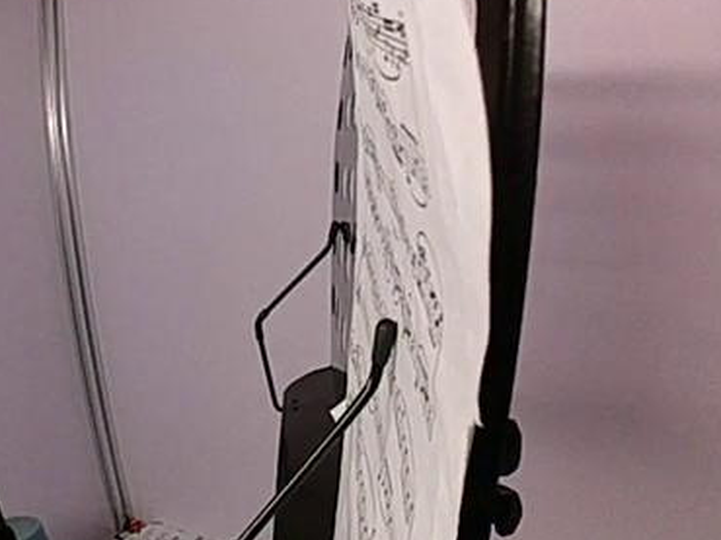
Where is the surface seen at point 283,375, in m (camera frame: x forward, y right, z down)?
(0.863, -0.101, 0.138)

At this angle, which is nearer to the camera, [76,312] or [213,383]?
[213,383]

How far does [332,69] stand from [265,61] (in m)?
0.095

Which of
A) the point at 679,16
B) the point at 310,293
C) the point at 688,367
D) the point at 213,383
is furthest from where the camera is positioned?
the point at 213,383

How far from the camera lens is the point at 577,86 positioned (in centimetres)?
61.6

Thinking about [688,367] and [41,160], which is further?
[41,160]

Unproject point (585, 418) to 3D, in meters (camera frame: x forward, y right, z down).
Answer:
(0.681, 0.244, 0.160)

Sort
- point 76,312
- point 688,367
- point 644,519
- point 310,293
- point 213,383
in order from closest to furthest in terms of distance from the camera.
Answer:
point 688,367
point 644,519
point 310,293
point 213,383
point 76,312

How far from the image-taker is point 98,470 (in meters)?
1.070

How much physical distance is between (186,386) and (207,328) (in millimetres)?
113

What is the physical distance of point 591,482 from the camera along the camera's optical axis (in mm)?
689

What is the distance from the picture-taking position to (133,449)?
1062mm

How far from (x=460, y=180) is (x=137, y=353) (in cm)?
99.8

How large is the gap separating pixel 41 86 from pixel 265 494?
0.725m

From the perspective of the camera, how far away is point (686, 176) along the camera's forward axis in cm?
58.3

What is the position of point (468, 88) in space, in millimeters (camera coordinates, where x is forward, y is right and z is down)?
(86, 14, -24)

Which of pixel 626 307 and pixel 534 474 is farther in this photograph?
pixel 534 474

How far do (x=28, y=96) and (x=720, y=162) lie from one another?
0.955 m

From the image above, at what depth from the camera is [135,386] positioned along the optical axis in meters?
1.022

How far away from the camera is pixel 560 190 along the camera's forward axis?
0.647 m

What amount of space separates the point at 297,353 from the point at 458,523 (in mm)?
758

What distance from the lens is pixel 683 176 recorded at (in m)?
0.585

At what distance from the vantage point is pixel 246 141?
0.819m
